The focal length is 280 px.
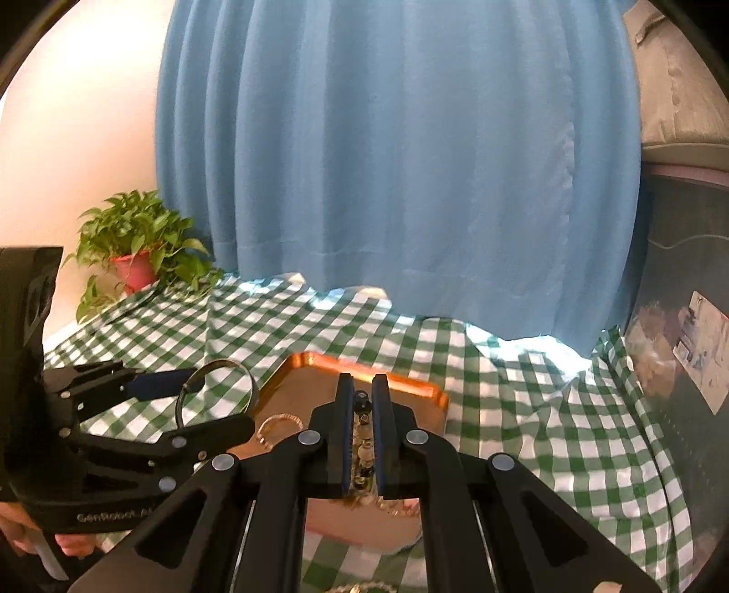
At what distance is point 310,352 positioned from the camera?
441 millimetres

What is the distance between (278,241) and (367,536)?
63.7cm

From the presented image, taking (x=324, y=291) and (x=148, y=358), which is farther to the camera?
(x=324, y=291)

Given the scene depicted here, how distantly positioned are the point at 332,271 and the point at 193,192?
18.80 inches

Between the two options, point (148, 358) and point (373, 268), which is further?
point (373, 268)

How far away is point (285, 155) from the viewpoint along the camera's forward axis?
556mm

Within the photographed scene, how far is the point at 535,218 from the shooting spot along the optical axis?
0.380 meters

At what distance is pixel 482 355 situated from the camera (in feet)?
1.508

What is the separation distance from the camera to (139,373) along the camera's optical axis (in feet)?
0.442

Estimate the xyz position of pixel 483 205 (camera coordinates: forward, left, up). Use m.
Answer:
(0.413, -0.200, 0.173)

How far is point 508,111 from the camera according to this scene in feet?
1.045

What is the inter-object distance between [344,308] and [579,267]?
0.490 meters

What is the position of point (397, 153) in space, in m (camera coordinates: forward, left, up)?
(0.457, -0.062, 0.287)

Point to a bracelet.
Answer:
(278, 418)

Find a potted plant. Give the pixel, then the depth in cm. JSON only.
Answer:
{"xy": [136, 246], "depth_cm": 45.1}

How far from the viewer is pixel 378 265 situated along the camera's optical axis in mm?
612

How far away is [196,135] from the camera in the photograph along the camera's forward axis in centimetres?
55.6

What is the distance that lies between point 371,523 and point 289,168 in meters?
0.664

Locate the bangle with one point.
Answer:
[218, 363]

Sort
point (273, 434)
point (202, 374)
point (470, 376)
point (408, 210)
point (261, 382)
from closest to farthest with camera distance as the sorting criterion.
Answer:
point (202, 374)
point (273, 434)
point (261, 382)
point (470, 376)
point (408, 210)
